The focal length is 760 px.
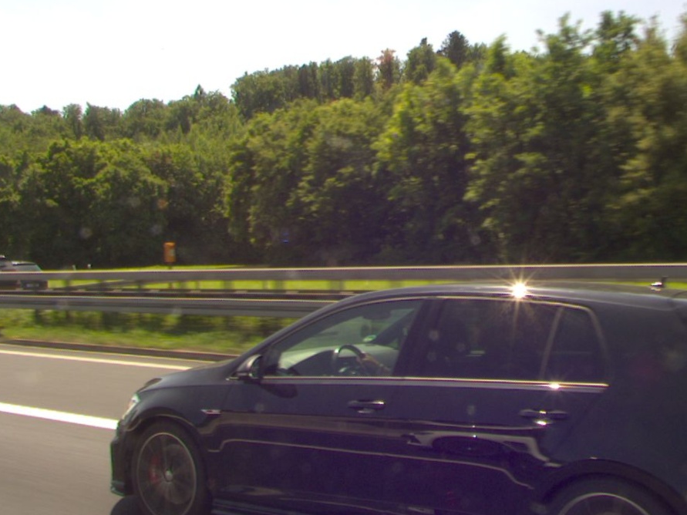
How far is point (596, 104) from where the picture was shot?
35.9 metres

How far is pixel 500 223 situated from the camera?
36.9m

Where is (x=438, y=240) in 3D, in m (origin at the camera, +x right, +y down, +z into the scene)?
(5.70, -1.00, 44.46)

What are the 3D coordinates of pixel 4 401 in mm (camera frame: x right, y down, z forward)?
(-4045, 1662, 9487)

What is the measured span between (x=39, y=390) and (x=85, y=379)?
0.99 meters

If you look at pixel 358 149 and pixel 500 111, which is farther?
pixel 358 149

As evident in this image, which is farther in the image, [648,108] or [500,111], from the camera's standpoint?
[500,111]

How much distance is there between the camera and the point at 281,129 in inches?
2232

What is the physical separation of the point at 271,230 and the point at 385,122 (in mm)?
16176

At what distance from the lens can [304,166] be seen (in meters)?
52.8

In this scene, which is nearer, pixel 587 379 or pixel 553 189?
pixel 587 379

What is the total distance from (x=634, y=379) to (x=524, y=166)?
31.9 meters

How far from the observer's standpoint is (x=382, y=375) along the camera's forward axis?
378 cm

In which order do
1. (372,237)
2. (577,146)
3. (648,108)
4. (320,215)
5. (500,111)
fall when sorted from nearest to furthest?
(648,108) < (577,146) < (500,111) < (320,215) < (372,237)

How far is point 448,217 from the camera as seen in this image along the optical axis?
41.5 meters

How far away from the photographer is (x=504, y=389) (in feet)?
13.0

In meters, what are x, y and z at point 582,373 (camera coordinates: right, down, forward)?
(1.04, 0.48, 3.19)

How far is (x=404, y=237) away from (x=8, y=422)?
4416 cm

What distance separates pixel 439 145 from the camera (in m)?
42.3

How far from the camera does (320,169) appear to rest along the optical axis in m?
50.1

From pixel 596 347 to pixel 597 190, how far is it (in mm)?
31141

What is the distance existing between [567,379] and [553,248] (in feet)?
109

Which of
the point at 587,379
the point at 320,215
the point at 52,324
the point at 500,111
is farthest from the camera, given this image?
the point at 320,215
